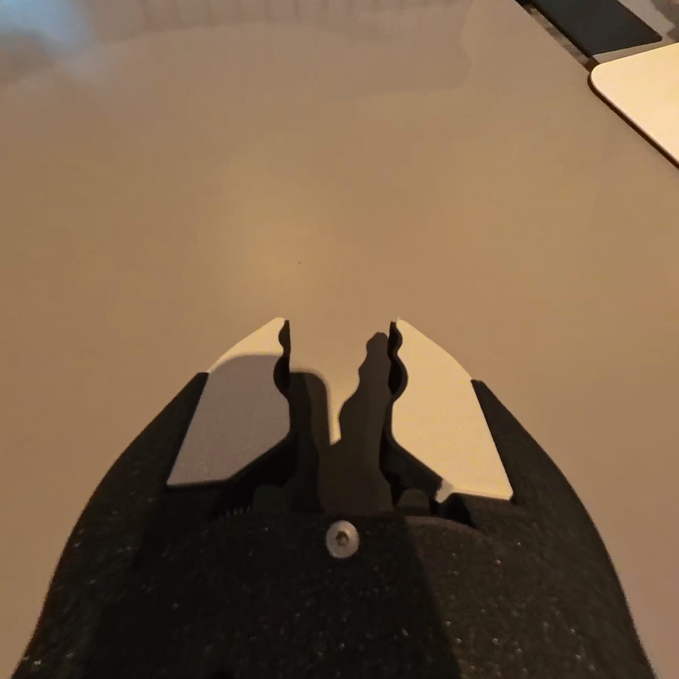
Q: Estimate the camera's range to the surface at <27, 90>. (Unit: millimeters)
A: 225mm from the camera.
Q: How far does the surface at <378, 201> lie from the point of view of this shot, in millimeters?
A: Somewhere near 203mm.
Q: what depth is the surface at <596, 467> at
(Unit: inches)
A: Close to 5.8in.
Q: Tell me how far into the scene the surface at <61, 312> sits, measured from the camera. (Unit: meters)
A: Roughly 0.164m.
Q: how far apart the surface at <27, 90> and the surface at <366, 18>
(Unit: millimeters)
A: That's roughly 302mm.
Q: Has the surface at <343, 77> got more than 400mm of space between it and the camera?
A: Nope.
